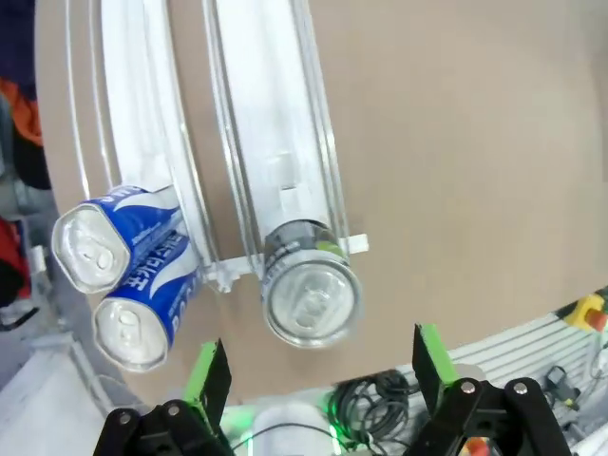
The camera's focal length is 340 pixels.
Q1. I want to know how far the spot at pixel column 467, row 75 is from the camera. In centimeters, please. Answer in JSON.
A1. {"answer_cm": 29.4}

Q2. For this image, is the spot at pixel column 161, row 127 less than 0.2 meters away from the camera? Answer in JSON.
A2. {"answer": false}

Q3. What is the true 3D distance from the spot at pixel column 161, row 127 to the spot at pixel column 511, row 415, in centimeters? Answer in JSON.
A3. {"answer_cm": 31.3}

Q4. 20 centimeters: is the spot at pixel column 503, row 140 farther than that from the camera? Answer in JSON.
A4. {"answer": true}

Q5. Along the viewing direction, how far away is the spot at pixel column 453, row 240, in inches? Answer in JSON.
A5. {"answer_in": 13.4}

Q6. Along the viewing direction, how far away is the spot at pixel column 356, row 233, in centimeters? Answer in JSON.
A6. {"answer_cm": 32.7}

